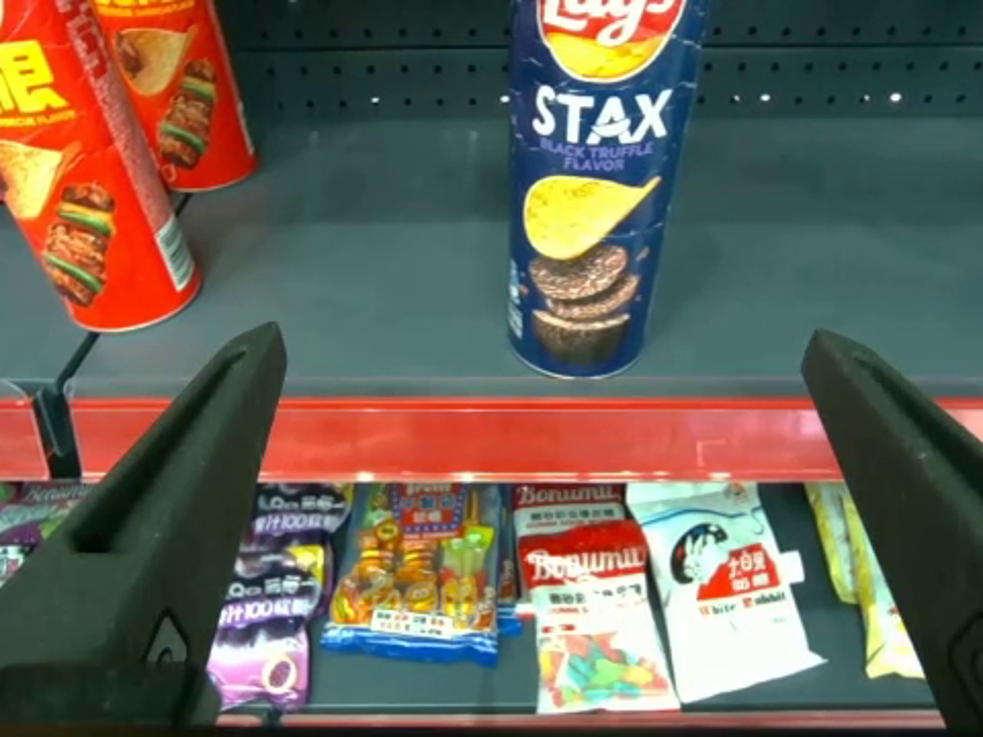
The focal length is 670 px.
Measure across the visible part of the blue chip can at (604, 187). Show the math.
Real size ≈ 5.9 cm
Endpoints: (513, 187), (673, 188)
Size in pixels = sqrt((673 - 513)^2 + (188 - 187)^2) = 160 px
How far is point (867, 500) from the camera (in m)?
0.104
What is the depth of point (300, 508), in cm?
72.0
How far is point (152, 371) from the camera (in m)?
0.312
